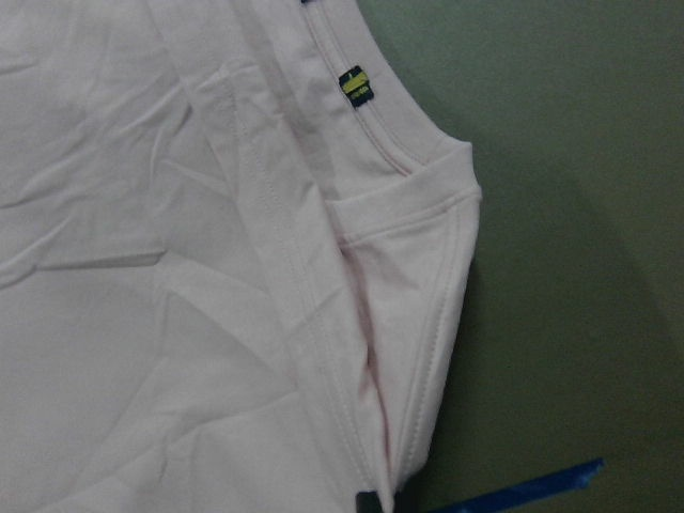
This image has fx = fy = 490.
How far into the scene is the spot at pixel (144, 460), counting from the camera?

0.241 meters

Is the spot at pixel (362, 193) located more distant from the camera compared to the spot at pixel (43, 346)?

No

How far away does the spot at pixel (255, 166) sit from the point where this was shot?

0.230 meters

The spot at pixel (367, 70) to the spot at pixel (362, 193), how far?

0.058 meters

